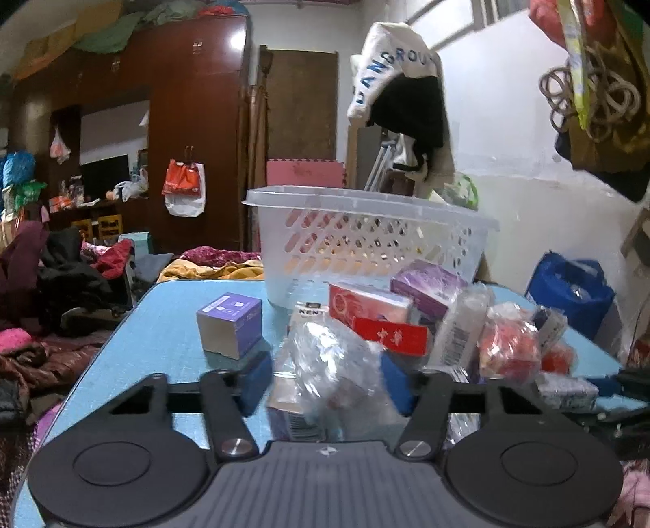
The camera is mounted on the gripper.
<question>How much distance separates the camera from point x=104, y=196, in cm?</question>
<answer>215.8 centimetres</answer>
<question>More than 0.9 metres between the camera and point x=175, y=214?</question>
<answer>yes</answer>
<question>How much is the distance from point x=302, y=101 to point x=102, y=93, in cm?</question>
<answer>189.4 centimetres</answer>
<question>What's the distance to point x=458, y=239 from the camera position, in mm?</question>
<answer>297 millimetres</answer>
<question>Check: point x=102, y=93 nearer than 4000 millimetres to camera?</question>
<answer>yes</answer>
